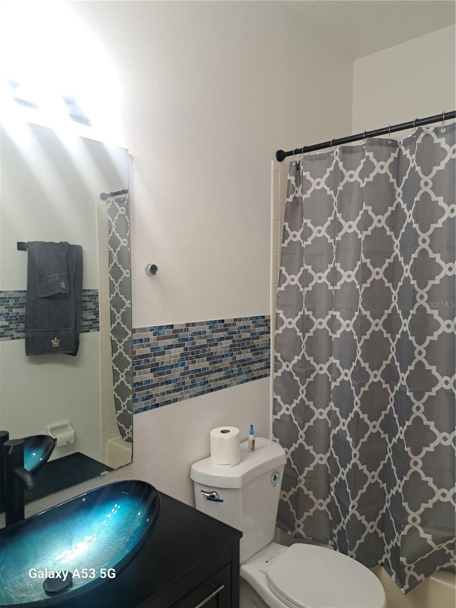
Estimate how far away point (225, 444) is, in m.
1.60
